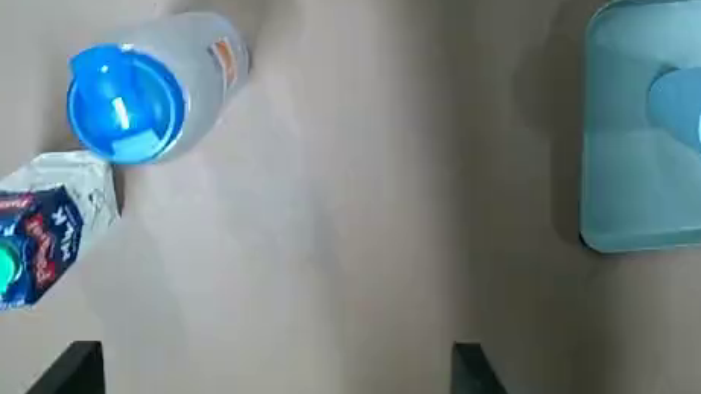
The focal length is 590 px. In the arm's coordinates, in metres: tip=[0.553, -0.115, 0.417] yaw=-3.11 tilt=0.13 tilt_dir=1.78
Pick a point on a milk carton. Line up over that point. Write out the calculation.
Milk carton: pixel (17, 238)
Going straight down, the gripper lands at: (301, 102)
Gap right in the image ≈ -0.196 m
Gap up in the image ≈ -0.064 m
Image right, in the arm's axes = (cos(yaw), sin(yaw)) = (cos(-3.11), sin(-3.11)) = (-1.000, -0.032)
Image up, in the arm's axes = (-sin(yaw), cos(yaw)) = (0.032, -1.000)
Move = gap right × image right + gap up × image up = -0.196 × (-1.000, -0.032) + (-0.064) × (0.032, -1.000) = (0.194, 0.070) m
Target = tip + move = (0.553, -0.115) + (0.194, 0.070) = (0.747, -0.045) m
Length of the move = √(0.194² + 0.070²) = 0.206 m
Lined up before the move (within 0.02 m)? 0.206 ≥ 0.02, so no
